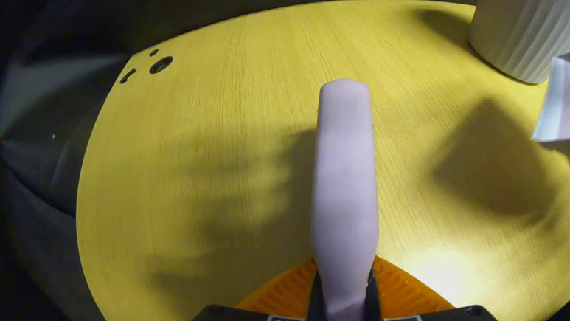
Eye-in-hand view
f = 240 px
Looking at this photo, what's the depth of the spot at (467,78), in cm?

about 20.0 cm

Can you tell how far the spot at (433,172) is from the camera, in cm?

about 16.7 cm

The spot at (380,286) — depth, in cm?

about 9.3 cm

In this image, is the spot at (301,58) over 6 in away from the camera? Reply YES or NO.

YES

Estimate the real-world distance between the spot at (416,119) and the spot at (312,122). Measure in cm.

about 9.8 cm

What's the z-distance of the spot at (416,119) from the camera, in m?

about 0.191 m

